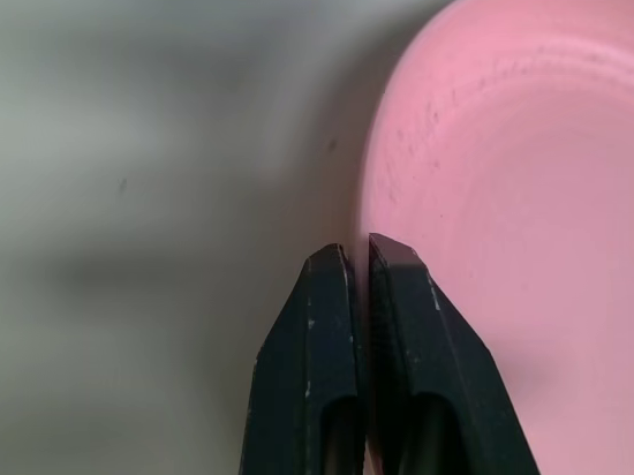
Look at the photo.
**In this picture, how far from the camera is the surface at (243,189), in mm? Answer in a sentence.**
Along the camera's viewing axis, the surface at (243,189) is 119 mm out.

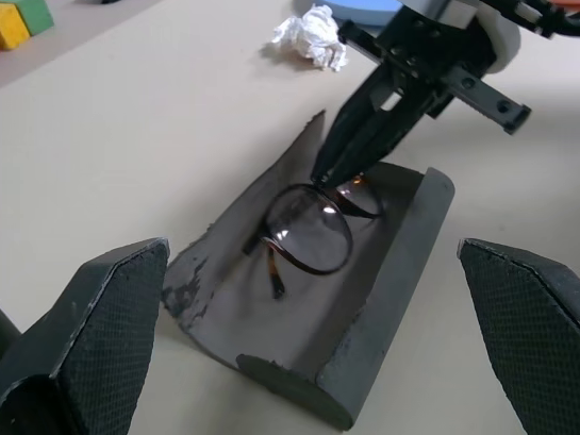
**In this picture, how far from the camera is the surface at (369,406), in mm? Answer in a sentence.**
Along the camera's viewing axis, the surface at (369,406) is 179 mm out.

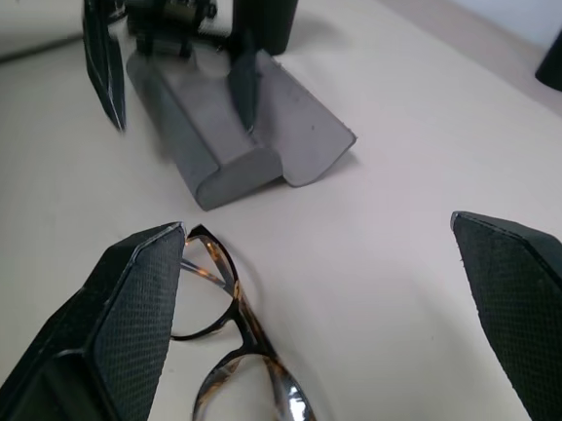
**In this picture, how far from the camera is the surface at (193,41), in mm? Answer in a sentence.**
Along the camera's viewing axis, the surface at (193,41) is 278 mm out.

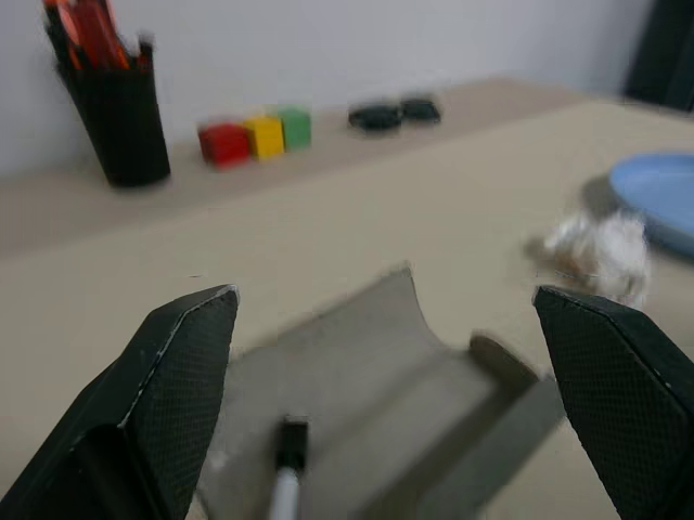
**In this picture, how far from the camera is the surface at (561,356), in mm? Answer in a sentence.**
Along the camera's viewing axis, the surface at (561,356) is 92 mm out.

